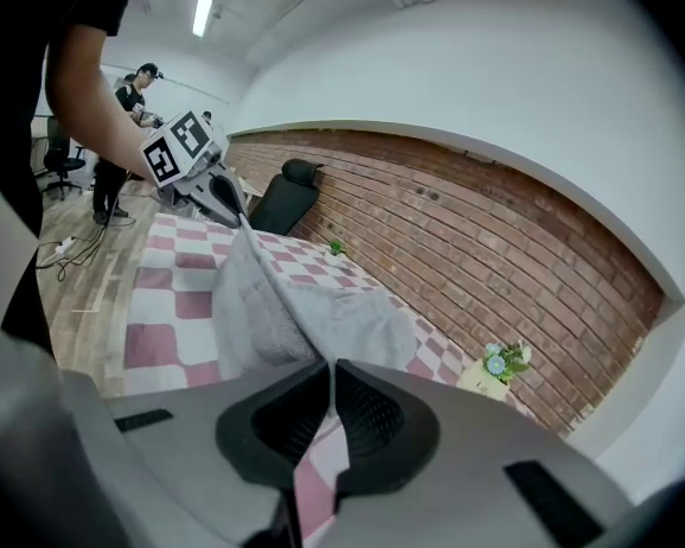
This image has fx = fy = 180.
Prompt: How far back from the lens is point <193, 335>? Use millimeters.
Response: 184 mm

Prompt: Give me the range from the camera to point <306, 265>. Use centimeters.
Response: 57.7 cm

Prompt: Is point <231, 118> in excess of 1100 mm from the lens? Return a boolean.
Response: true

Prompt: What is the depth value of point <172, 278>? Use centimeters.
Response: 23.6 cm

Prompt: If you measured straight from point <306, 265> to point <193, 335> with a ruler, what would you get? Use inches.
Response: 16.3 in

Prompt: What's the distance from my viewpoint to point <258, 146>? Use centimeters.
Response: 184.1 cm

